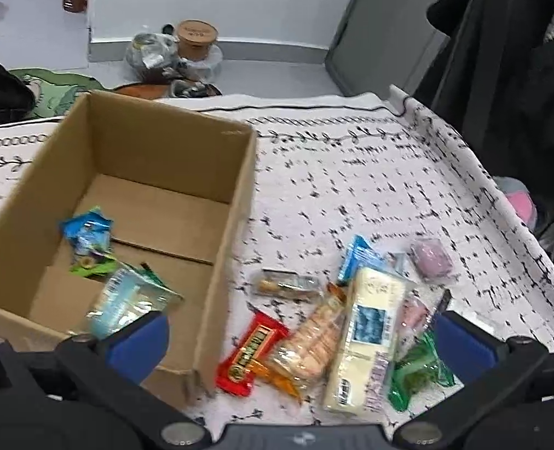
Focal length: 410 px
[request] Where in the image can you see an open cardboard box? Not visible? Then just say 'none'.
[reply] [167, 151]
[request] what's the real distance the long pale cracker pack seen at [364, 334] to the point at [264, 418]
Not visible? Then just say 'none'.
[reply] Roughly 0.10 m in a straight line.
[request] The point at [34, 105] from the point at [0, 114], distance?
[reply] That's roughly 0.14 m.
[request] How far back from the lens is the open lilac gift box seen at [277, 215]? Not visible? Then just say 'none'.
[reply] none
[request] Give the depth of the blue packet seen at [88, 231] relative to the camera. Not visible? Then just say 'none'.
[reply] Somewhere near 0.31 m.
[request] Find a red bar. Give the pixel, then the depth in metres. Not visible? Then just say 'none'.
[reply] [252, 353], 0.29 m
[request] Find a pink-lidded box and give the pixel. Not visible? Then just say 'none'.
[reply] none
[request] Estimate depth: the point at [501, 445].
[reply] Around 0.05 m.
